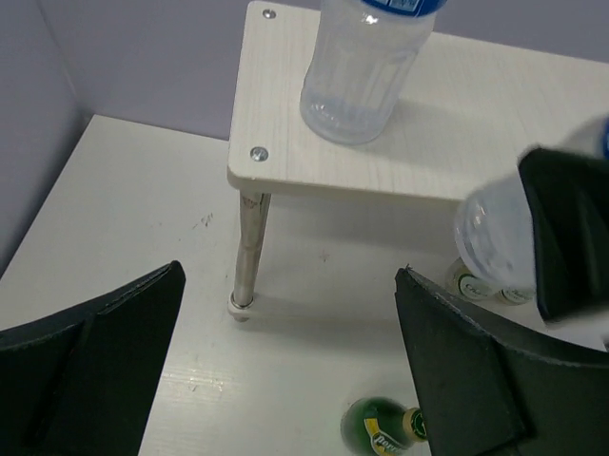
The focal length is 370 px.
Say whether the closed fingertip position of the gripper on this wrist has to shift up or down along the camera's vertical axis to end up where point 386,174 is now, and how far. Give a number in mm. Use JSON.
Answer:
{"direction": "up", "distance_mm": 56}

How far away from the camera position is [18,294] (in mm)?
499

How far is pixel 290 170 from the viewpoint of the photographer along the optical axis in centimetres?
24.4

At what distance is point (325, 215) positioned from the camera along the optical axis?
1.879 ft

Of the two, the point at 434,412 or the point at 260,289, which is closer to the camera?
the point at 434,412

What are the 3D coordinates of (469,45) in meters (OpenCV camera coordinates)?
(0.161, -0.179, 0.356)

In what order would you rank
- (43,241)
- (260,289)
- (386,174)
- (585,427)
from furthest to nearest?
(43,241) > (260,289) > (386,174) > (585,427)

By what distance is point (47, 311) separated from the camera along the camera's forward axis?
495 millimetres

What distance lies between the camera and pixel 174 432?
45.4cm

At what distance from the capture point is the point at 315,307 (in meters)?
0.498

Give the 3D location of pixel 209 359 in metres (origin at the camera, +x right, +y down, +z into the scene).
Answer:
(-0.126, 0.175, 0.503)

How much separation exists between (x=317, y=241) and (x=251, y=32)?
1.005 ft

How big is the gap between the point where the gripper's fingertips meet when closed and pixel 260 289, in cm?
35.6

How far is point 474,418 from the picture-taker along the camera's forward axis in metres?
0.080

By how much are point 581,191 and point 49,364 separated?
0.605ft

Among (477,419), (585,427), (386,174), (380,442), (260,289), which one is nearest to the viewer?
(585,427)

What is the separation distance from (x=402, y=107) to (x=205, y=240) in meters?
0.390

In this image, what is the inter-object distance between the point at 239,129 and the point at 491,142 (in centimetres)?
19.6

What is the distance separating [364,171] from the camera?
0.254m

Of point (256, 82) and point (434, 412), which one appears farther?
point (256, 82)

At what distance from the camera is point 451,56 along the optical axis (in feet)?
1.121

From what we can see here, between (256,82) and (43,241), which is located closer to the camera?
(256,82)

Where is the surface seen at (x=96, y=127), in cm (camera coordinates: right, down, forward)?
(-36.6, -18.2, 65.4)

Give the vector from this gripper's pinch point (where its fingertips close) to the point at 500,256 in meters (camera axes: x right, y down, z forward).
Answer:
(0.116, -0.003, 0.057)

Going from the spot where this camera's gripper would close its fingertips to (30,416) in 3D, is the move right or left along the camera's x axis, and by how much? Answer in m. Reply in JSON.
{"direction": "left", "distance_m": 0.045}

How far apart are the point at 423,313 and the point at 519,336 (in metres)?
0.036

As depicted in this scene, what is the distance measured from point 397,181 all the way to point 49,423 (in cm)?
22.7
